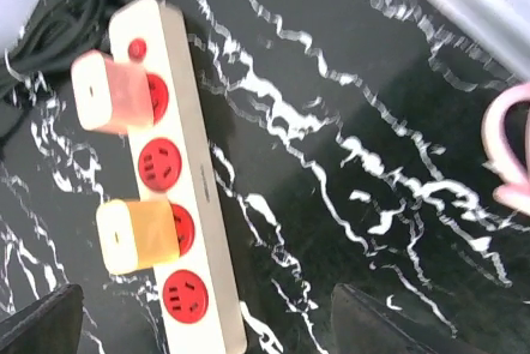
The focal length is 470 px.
Moving your eyes upward from the bottom of the picture, which do you hit first: the yellow plug located at (137, 237) or the pink plug located at (110, 93)?
[1] the yellow plug [2] the pink plug
Answer: [1]
If the pink plug located at (110, 93) gets towed away from the middle of the image, which side goes first, right or left?
[1] right [2] left
Answer: [2]
Nudging the pink plug located at (110, 93) sideways with fingers on its right side in the camera's view: toward the gripper or away from the gripper?
[1] away from the gripper [2] toward the gripper
Answer: [1]
